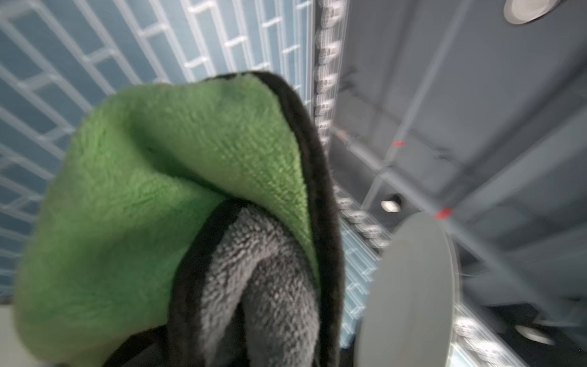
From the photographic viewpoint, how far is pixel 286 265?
0.060m

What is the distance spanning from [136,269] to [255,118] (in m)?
0.051

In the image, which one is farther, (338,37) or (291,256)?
(338,37)

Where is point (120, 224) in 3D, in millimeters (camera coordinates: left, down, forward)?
(48, 11, 57)

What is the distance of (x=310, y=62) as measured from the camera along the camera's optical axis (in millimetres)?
620

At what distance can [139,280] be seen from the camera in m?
0.057

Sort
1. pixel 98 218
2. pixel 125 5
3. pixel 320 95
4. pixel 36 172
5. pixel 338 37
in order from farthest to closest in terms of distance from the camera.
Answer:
pixel 320 95 > pixel 338 37 > pixel 36 172 > pixel 125 5 > pixel 98 218

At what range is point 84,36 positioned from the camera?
29.7 centimetres

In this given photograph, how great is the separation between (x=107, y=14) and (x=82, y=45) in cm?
5.4

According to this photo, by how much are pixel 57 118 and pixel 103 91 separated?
0.079 meters

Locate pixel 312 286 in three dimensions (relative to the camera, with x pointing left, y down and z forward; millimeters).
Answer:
(-5, 28, 62)

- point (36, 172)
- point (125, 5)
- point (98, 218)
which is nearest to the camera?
point (98, 218)

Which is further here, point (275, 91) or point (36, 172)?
point (36, 172)

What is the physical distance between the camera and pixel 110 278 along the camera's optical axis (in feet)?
0.186

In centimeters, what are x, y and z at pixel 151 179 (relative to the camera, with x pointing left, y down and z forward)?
(3.9, -0.1, 5.8)

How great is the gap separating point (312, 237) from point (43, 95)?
457mm

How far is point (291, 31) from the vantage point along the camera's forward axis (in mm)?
510

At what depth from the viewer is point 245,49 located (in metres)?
0.465

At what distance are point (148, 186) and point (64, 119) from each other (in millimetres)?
442

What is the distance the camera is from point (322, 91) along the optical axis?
0.728 metres

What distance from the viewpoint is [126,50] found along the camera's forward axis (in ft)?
1.117

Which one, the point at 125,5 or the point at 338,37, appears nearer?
the point at 125,5

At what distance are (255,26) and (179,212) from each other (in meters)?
0.490
